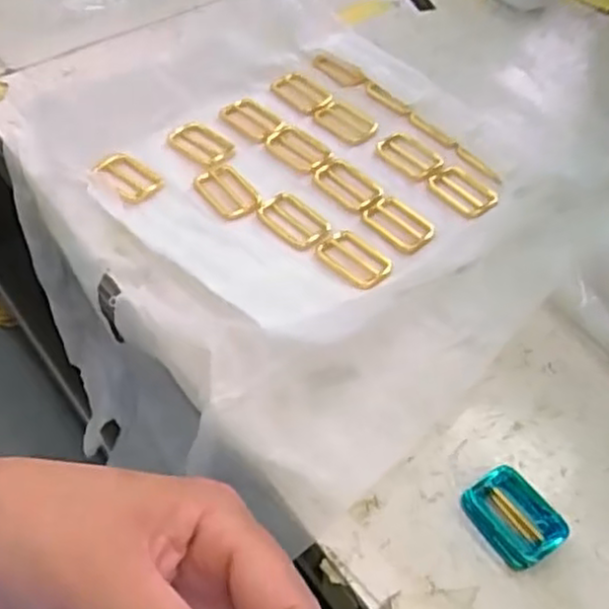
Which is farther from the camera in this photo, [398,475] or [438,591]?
[398,475]

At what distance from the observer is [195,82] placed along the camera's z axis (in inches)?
21.58

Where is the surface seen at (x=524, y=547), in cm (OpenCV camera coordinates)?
(10.0, 11.1, 33.2)

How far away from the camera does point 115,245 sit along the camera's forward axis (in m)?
0.44

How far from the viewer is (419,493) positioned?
0.35 meters

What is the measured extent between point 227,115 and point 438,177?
15.8cm

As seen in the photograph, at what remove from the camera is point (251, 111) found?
0.53 m

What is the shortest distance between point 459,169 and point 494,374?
0.548ft

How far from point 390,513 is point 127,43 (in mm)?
423

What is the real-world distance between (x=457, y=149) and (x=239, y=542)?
35.4 centimetres

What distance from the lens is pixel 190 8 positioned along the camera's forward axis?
2.025ft

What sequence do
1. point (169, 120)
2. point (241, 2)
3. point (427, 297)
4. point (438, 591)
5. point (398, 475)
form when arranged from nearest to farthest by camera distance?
point (438, 591) < point (398, 475) < point (427, 297) < point (169, 120) < point (241, 2)

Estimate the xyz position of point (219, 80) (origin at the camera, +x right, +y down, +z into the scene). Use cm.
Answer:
(-6.4, -16.9, 55.2)

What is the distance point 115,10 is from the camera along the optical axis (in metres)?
0.61

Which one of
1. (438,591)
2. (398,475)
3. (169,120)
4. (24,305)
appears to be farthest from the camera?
(24,305)

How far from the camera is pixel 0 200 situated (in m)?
1.11

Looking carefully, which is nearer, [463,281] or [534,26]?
[463,281]

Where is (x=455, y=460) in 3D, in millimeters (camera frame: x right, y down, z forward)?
(77, 79, 369)

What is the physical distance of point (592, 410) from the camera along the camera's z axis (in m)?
0.39

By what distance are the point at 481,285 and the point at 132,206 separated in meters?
0.22

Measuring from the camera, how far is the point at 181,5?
620mm

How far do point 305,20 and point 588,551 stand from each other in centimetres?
42.8

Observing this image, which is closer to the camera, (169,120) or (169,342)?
(169,342)
